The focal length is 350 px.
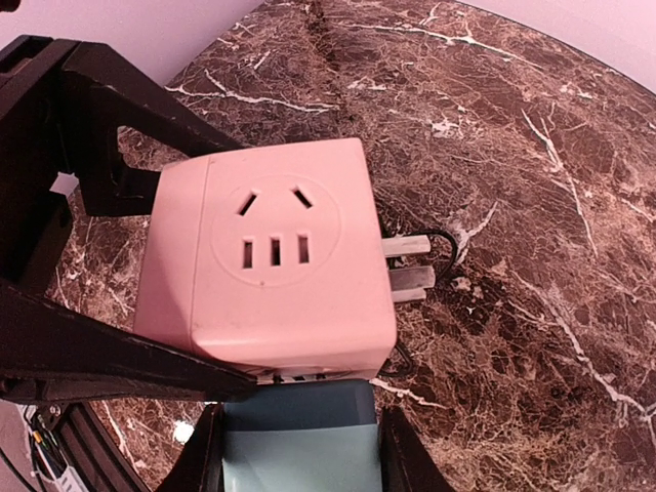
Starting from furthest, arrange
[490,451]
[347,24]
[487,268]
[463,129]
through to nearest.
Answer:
1. [347,24]
2. [463,129]
3. [487,268]
4. [490,451]

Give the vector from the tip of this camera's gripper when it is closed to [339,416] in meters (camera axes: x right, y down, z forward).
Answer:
(0.005, -0.010, -0.014)

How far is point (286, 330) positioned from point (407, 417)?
45 millimetres

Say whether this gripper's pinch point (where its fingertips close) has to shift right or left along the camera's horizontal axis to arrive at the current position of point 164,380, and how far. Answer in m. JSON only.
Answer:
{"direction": "left", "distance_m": 0.031}

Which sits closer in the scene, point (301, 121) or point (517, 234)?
point (517, 234)

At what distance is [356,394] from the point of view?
0.08 metres

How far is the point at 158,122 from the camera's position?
0.09m

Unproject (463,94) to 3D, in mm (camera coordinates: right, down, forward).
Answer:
(157, -164, 333)

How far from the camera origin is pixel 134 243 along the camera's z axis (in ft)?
1.18

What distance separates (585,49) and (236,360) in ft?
1.81

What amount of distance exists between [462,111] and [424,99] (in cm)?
4.3

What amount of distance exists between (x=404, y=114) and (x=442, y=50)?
122mm

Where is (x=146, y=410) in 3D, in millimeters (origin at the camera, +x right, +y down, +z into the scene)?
(-165, 156, 283)

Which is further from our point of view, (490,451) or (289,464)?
(490,451)

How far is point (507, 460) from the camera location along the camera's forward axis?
20.4cm

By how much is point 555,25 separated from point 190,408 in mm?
633

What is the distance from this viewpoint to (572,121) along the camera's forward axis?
0.29 meters

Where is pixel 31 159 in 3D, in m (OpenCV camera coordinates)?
(-0.083, -0.025, 0.076)

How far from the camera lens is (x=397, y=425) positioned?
0.08m

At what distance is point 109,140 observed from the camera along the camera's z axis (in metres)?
0.09

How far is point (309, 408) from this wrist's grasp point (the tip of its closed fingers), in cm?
1.8

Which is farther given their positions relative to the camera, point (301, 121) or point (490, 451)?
point (301, 121)

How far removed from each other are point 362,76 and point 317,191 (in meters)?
0.35

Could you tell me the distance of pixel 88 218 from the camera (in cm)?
39.9

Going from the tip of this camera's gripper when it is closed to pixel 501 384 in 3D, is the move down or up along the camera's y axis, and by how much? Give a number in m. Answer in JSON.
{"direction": "down", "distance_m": 0.053}

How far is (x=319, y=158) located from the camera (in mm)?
91

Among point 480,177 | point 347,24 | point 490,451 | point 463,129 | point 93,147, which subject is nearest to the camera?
point 93,147
